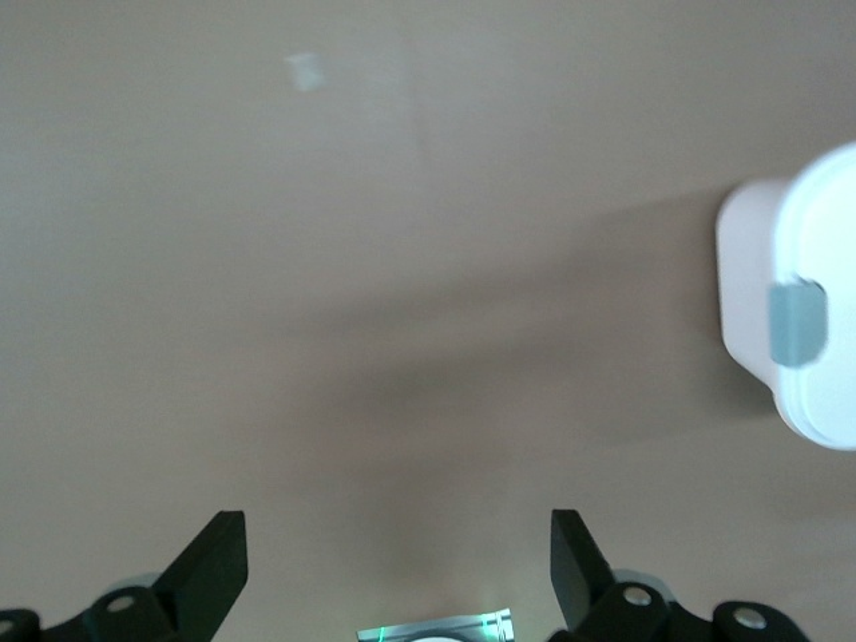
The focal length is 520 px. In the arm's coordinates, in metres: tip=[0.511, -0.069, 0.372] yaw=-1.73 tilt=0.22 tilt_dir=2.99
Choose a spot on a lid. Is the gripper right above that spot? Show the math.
Lid: at (812, 297)
Going straight down, the gripper lands at: (420, 277)
Gap right in the image ~ 0.296 m
Gap up in the image ~ 0.009 m (as if seen from straight overhead; perspective puts the point's pixel below the landing spot)
Image right, in the arm's axes = (cos(yaw), sin(yaw)) = (cos(-1.73), sin(-1.73)) = (-0.159, -0.987)
Image up, in the arm's axes = (-sin(yaw), cos(yaw)) = (0.987, -0.159)
Move = gap right * image right + gap up * image up = 0.296 * (-0.159, -0.987) + 0.009 * (0.987, -0.159) = (-0.038, -0.294) m
Target = tip + move = (0.511, -0.069) + (-0.038, -0.294) = (0.473, -0.363) m
Length of the move = sqrt((-0.038)**2 + (-0.294)**2) = 0.296 m
Lined up (within 0.02 m)? 0.296 >= 0.02, so no
